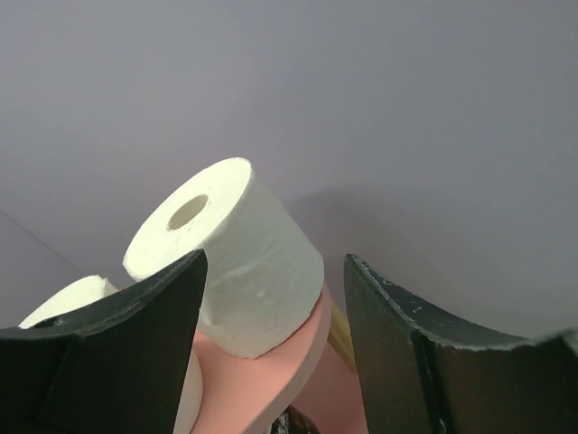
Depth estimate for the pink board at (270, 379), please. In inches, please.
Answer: 9.1 inches.
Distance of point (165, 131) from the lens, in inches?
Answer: 14.0 inches.
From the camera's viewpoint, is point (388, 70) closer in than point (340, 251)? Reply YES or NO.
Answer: YES.
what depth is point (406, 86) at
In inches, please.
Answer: 11.1 inches.
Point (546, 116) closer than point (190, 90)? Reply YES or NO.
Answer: YES.
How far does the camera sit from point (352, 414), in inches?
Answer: 14.0 inches.
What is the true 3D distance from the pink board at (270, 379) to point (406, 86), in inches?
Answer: 9.6 inches.
